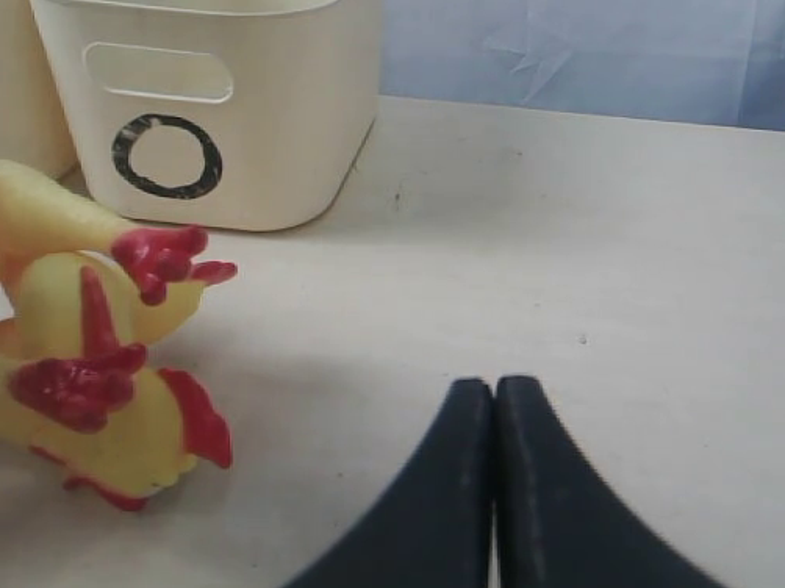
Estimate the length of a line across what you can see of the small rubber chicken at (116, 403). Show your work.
Physical size ≈ 11.7 cm
Endpoints: (116, 216), (116, 505)
Size in the image = 505 - 216 = 289 px
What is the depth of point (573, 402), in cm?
38.5
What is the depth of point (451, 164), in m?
0.59
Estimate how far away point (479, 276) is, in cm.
47.1
